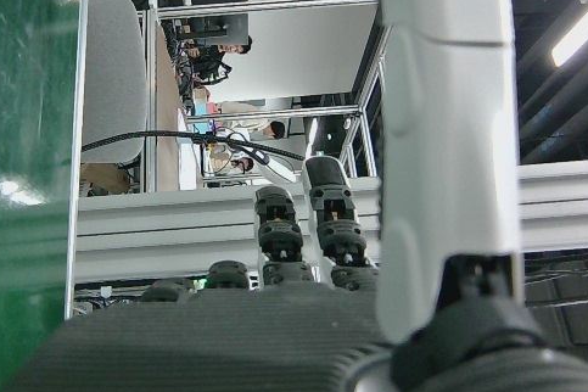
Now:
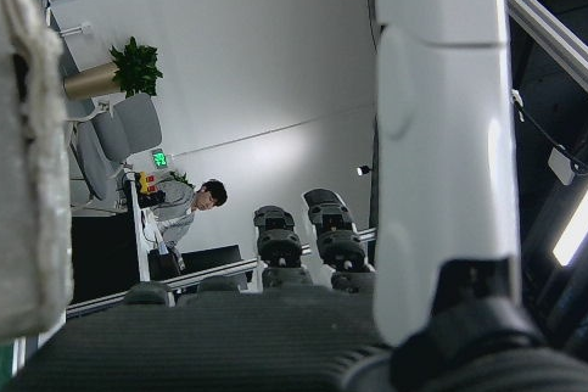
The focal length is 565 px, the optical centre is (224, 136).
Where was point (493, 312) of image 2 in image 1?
on the gripper
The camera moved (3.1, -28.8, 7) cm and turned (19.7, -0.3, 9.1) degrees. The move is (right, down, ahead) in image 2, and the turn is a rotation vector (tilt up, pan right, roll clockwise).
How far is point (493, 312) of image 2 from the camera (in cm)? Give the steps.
In image 1: it moves with the camera, so can't triangulate
Depth by eye ≈ 11.2 cm
